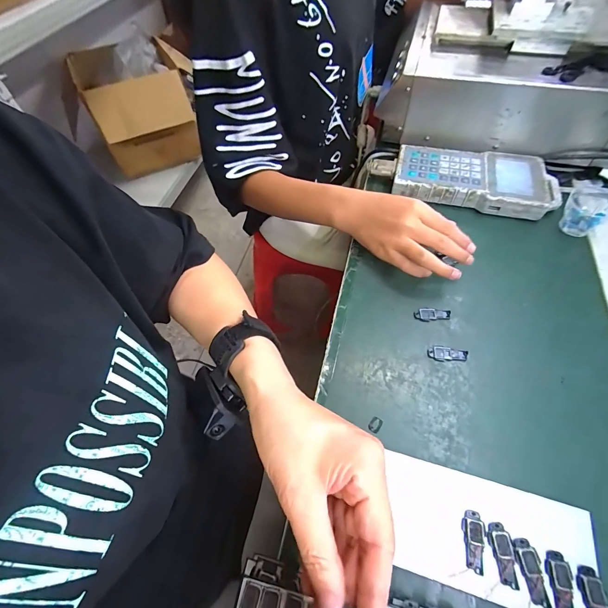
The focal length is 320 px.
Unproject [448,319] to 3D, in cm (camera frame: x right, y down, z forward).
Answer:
(16.5, 1.7, 35.9)

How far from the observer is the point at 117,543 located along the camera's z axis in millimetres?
199

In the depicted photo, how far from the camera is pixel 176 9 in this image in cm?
39.8

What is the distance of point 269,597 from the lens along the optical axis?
212mm

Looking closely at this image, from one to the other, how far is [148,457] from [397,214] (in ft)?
1.083

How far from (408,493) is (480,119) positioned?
0.485 metres

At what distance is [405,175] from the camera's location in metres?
0.450

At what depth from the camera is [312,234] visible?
0.658m

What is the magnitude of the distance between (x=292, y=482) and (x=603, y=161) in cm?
59.1

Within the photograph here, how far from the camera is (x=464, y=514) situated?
10.18 inches

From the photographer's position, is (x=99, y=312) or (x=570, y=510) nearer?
(x=99, y=312)

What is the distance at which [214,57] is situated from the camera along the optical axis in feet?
1.317

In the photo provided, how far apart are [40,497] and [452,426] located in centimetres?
31.3

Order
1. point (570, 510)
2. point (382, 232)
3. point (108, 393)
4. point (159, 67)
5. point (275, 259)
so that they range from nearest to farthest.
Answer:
point (108, 393)
point (570, 510)
point (382, 232)
point (275, 259)
point (159, 67)

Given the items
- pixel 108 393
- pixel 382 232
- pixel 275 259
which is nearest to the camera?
pixel 108 393

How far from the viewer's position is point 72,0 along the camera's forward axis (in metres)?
0.945

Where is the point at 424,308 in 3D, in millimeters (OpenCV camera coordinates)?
(140, 5, 365)

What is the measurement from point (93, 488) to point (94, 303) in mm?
113

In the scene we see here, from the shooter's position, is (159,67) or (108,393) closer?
(108,393)

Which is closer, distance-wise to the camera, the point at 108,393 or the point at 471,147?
the point at 108,393

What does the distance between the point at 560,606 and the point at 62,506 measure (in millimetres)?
340

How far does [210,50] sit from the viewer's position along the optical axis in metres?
0.399

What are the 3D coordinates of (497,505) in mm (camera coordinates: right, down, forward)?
(160, 167, 261)
